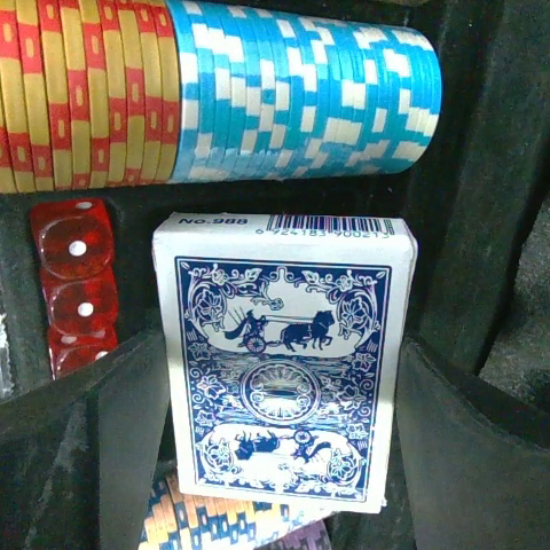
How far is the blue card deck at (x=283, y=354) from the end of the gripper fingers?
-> 1.6 centimetres
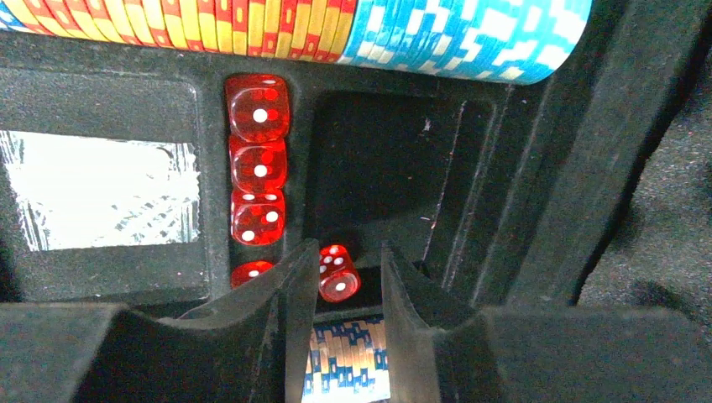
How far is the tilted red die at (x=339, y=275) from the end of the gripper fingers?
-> 1.4 centimetres
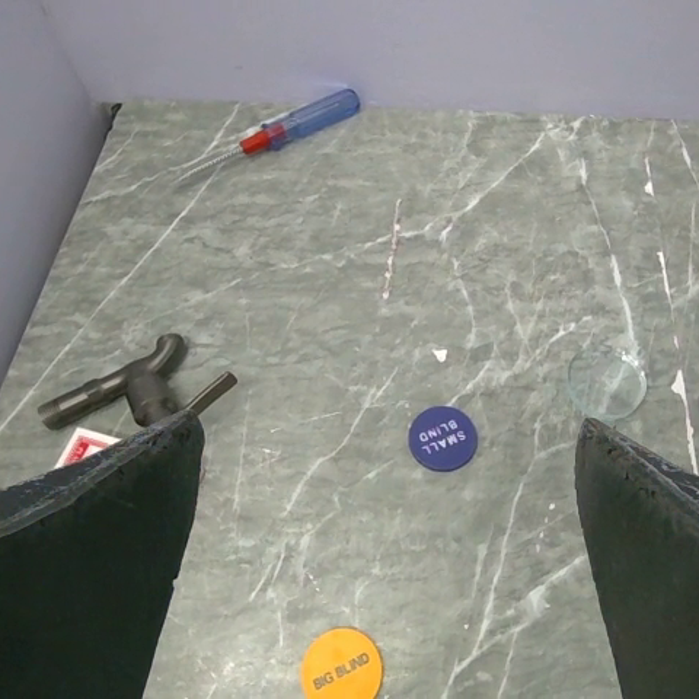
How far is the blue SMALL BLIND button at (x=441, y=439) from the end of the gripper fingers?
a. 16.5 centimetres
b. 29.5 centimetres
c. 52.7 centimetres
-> b. 29.5 centimetres
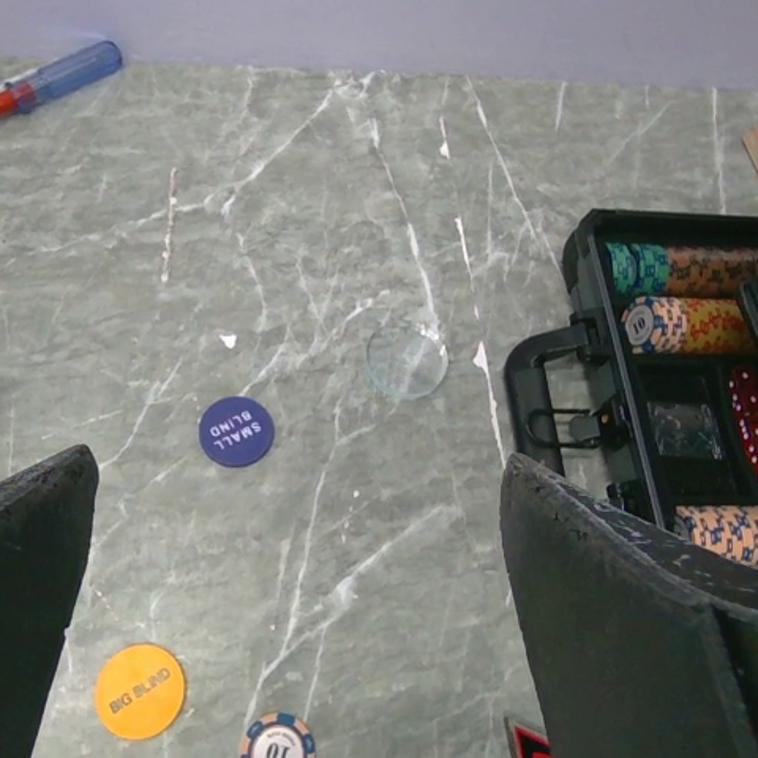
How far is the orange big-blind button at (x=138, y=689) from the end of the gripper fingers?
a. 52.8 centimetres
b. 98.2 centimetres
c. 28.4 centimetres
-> c. 28.4 centimetres
